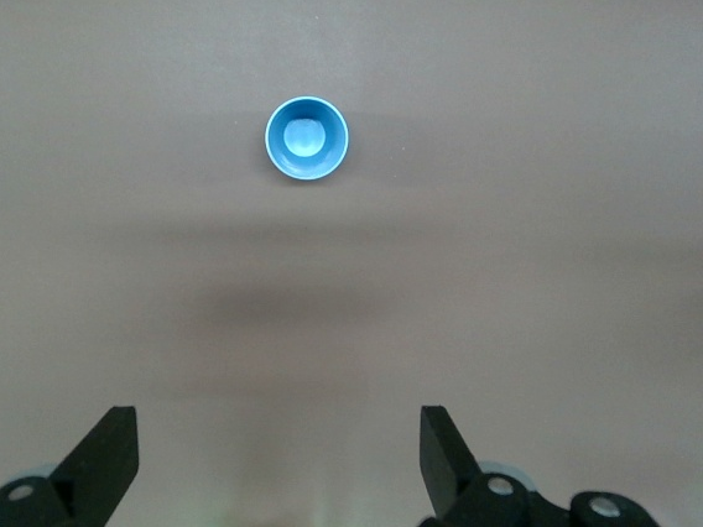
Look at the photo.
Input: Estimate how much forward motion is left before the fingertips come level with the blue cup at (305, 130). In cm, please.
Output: 40.9
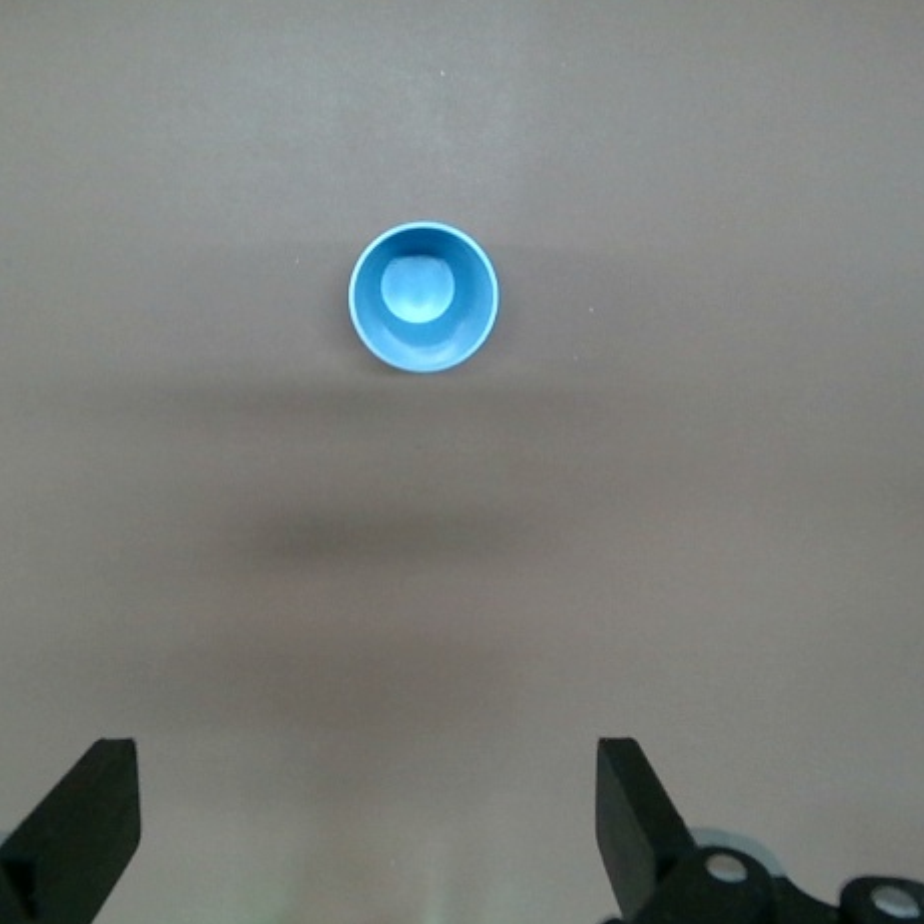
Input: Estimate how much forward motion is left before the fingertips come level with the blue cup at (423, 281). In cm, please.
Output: 36.2
